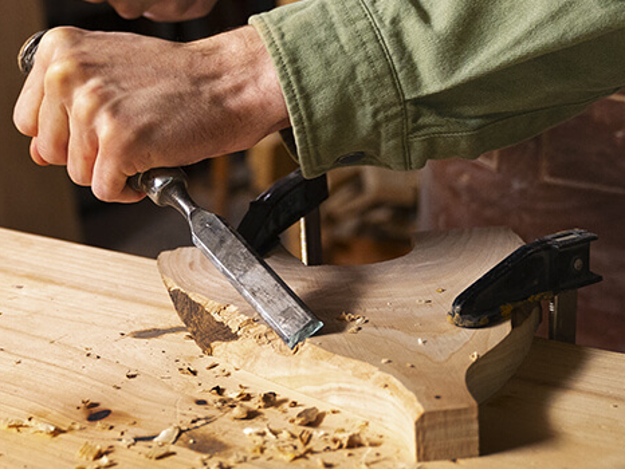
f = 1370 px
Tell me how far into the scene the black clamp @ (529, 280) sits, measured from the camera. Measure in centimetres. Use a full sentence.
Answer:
The range from the camera to the black clamp @ (529, 280) is 59.3 centimeters.
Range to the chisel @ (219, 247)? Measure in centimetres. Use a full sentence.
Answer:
From the lens, the chisel @ (219, 247) is about 62.8 centimeters away.
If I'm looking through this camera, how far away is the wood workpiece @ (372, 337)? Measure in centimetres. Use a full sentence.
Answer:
In camera coordinates, the wood workpiece @ (372, 337) has a depth of 57.6 centimeters.
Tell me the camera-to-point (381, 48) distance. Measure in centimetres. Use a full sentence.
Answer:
From where the picture was taken, point (381, 48) is about 59.3 centimeters away.
